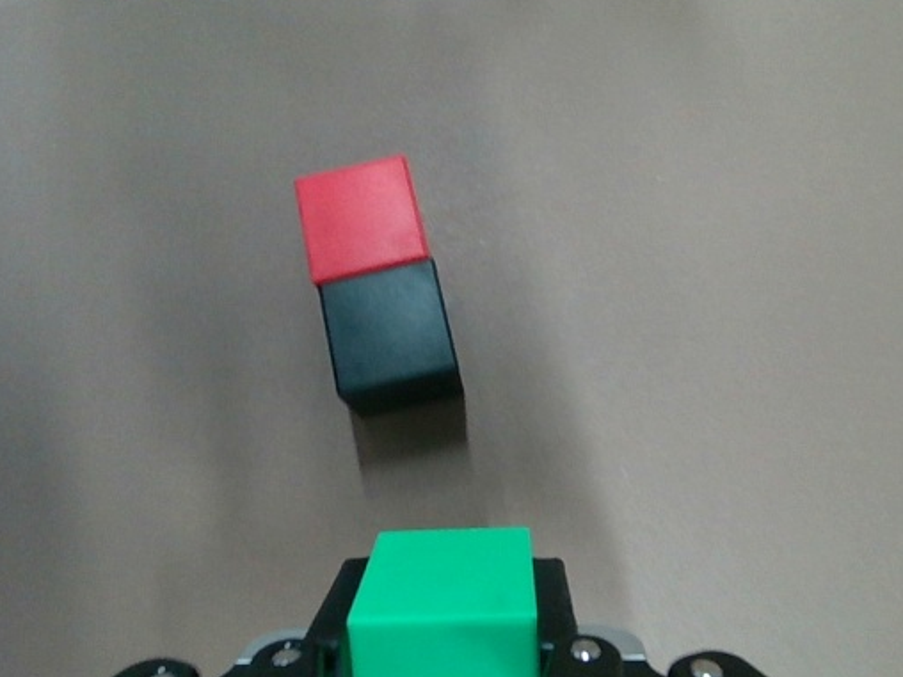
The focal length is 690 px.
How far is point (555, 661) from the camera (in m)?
0.114
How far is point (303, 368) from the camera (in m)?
0.226
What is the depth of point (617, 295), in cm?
23.2
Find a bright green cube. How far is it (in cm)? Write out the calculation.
Position in the image: (445, 610)
Endpoints: (353, 654), (538, 647)
Size in the image = sqrt((538 - 353)^2 + (654 - 647)^2) = 185 px
True size ≈ 3.4 cm
Depth = focal length * true size / size in the image = 690 * 3.4 / 185 = 12.7 cm
